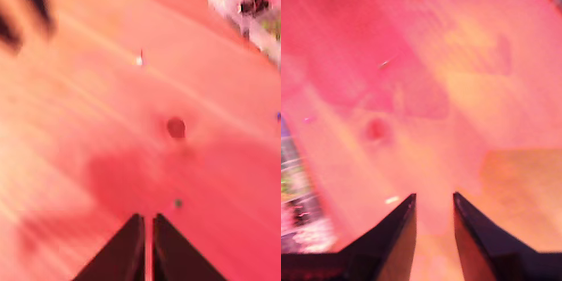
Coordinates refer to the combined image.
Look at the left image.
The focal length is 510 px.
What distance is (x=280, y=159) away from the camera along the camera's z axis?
0.935 feet

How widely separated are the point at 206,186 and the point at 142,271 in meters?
0.172

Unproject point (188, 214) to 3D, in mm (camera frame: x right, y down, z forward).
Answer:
(25, 39, 276)

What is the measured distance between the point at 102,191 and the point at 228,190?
6.9 cm

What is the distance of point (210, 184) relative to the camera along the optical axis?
283 millimetres

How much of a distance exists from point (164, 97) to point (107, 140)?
4.5 cm

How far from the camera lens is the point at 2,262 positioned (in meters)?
0.275

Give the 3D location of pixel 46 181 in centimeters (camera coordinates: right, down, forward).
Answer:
(-5.5, 2.4, 29.8)

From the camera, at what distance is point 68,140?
0.311 meters

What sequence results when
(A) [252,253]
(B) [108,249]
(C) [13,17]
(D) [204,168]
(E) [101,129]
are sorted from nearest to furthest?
(B) [108,249], (A) [252,253], (D) [204,168], (E) [101,129], (C) [13,17]

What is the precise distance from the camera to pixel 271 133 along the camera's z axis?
295 millimetres

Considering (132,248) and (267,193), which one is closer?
(132,248)

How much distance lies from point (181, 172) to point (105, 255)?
0.185 m

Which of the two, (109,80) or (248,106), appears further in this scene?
(109,80)

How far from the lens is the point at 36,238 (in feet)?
0.919

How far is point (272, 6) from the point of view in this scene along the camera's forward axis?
332 mm

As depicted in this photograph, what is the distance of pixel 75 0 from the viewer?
0.375m

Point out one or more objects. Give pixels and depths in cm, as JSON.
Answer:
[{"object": "green pin", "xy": [178, 204], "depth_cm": 27.9}, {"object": "white pin", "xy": [140, 58], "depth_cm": 33.7}]
